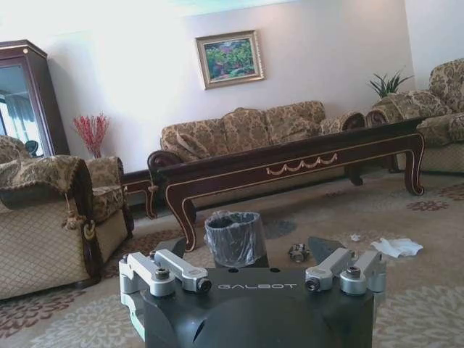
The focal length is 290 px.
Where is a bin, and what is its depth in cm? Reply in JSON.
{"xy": [233, 238], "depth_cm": 104.6}
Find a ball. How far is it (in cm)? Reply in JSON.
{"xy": [297, 254], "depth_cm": 122.7}
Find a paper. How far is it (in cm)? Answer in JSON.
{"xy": [395, 247], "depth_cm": 116.3}
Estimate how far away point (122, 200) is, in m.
2.048
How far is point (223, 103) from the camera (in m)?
3.701
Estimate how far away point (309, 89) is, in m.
3.834
